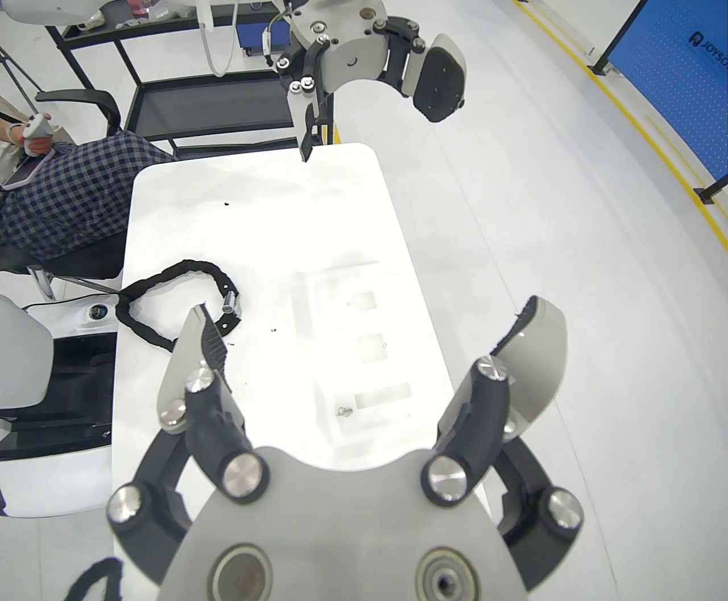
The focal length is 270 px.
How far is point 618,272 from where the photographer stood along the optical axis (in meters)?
1.356

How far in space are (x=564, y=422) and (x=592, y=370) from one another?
289mm

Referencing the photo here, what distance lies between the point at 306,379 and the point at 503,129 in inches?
79.61

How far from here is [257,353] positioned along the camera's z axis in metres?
0.498

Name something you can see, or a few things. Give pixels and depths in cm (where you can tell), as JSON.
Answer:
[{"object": "black fabric-covered chain lock", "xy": [164, 296]}, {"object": "small metal key", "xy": [344, 410], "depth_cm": 44.0}, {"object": "black rack", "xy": [211, 109], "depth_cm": 97.5}, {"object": "white foam tray", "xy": [323, 320], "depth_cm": 49.3}]

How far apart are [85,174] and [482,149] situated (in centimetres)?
183.9

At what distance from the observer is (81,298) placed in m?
0.737

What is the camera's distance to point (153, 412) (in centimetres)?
44.6

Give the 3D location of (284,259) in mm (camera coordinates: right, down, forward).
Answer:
(-154, -58, 570)

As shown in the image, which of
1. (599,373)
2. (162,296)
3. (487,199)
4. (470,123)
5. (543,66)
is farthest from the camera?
(543,66)

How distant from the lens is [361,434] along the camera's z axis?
428 millimetres

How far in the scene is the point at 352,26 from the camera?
0.192 metres

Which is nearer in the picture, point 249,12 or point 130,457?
point 130,457

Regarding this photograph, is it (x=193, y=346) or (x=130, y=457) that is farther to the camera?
(x=130, y=457)

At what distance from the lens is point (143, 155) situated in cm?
61.9

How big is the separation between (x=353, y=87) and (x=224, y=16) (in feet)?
4.279

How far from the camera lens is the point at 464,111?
176.7cm

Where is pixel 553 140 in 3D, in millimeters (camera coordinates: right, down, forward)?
(1309, -975, 1723)
